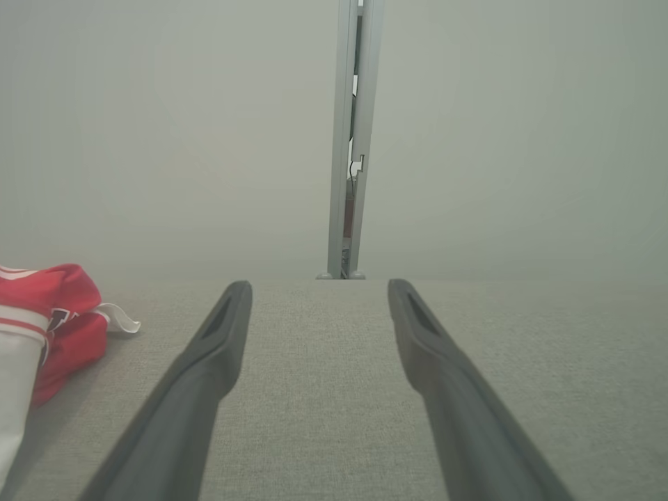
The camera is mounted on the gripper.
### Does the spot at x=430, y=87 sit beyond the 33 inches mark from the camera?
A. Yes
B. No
B. No

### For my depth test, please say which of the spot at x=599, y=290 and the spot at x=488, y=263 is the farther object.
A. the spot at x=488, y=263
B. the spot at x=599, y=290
A. the spot at x=488, y=263

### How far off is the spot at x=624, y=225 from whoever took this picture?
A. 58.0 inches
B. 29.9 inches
B. 29.9 inches

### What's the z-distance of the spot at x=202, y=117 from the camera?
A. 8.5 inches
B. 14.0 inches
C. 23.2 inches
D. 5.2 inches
C. 23.2 inches

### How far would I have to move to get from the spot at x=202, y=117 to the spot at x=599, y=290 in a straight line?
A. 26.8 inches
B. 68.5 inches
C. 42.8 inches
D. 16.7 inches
A. 26.8 inches

